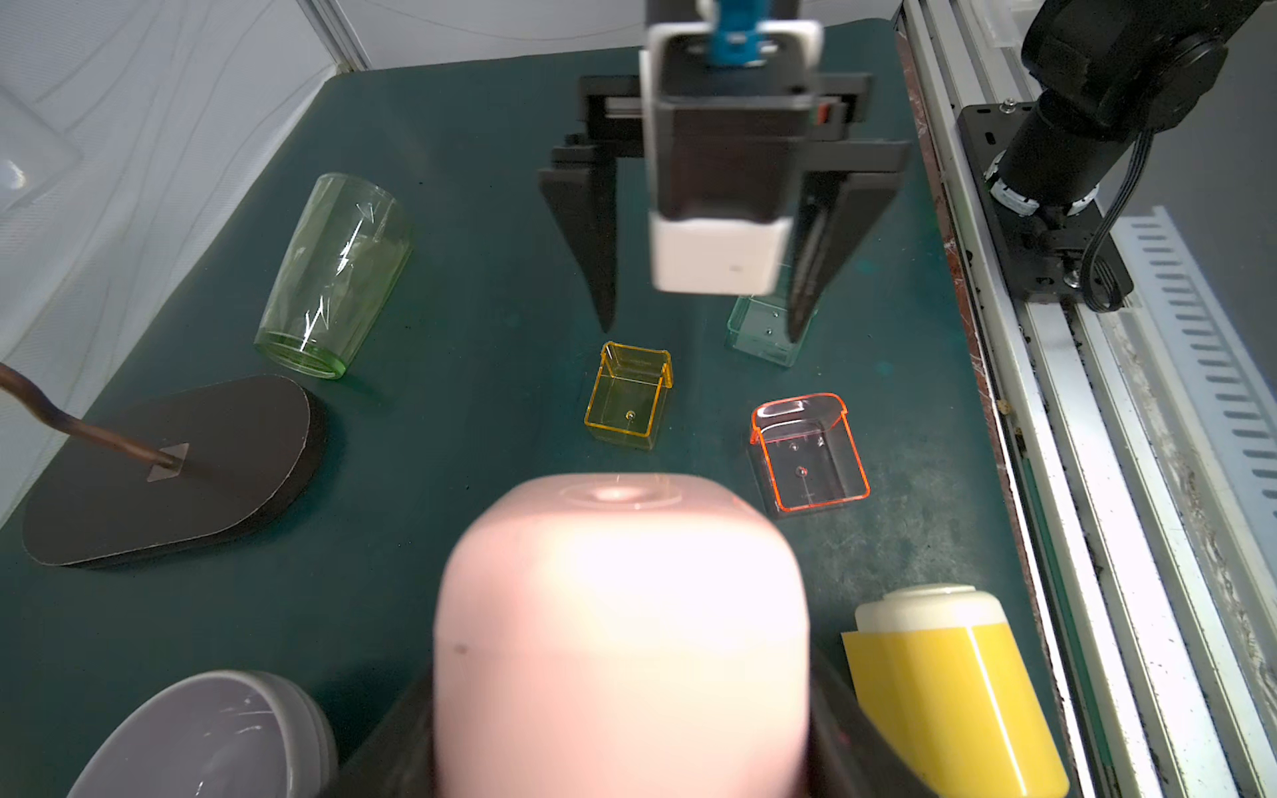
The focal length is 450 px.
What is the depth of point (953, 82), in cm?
42.6
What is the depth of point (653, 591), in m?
0.065
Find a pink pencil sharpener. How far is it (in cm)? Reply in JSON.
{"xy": [622, 622], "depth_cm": 6.4}
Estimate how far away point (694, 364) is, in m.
0.329
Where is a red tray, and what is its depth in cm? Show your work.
Position in the image: (806, 455)
Opposite edges: (788, 399), (820, 509)
Apparent size = √((820 − 788)² + (509 − 399)²) = 115 px
Actual size ≈ 7.0 cm
Depth = focal length × actual size / apparent size = 450 × 7.0 / 115 = 27.4 cm
